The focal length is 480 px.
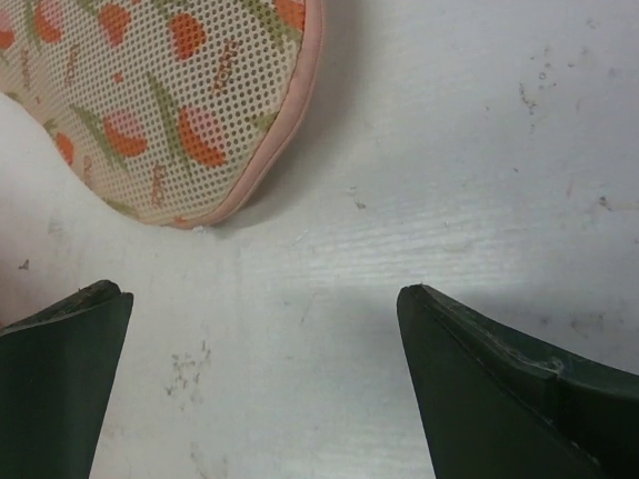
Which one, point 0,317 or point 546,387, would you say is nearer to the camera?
point 546,387

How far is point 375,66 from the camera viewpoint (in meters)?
0.23

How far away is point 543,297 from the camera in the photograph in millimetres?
192

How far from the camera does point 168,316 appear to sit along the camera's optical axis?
0.26 m

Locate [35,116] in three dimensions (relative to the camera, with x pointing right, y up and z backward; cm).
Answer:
(-16.9, 7.3, -26.9)

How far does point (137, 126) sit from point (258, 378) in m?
0.13

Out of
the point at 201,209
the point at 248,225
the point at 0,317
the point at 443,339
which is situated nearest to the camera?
the point at 443,339

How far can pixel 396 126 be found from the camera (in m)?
0.22

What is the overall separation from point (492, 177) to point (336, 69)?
0.292ft

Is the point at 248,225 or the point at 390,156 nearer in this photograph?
the point at 390,156

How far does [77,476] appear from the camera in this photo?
4.25 inches

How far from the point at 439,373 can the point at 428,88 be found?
0.14 metres

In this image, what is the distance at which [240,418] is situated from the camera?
237 mm

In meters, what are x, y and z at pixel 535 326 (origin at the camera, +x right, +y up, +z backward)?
(0.082, -0.033, -0.192)

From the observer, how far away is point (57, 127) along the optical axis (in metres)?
0.25

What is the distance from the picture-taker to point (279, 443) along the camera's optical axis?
229 mm

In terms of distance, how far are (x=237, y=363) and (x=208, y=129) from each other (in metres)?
0.12

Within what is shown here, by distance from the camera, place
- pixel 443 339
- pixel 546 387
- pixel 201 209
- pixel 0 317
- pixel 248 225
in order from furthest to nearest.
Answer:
pixel 0 317 → pixel 248 225 → pixel 201 209 → pixel 443 339 → pixel 546 387

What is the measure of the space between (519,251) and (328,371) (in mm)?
96

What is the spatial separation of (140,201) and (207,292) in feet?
0.19

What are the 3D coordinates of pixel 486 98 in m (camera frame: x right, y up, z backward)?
(0.068, 0.058, -0.206)

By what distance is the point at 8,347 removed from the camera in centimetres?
8.5

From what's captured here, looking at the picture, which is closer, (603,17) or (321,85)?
(603,17)
